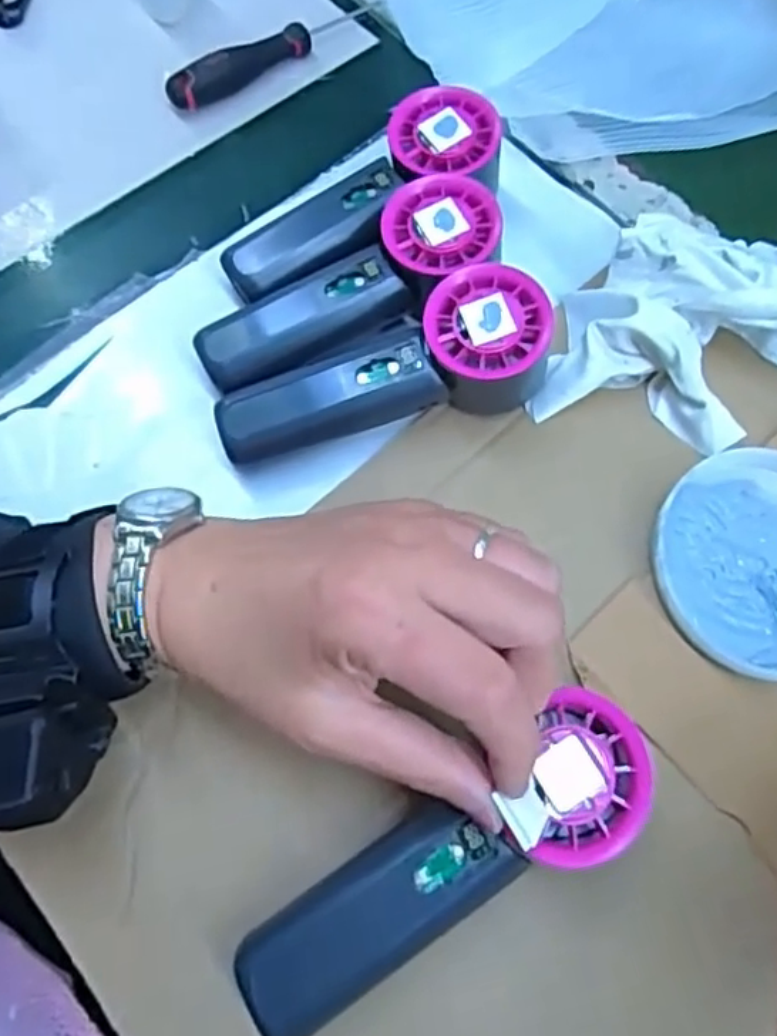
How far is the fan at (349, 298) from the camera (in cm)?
40.2
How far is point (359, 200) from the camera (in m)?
0.397
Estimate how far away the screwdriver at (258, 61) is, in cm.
48.7
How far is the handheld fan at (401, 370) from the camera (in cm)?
37.8
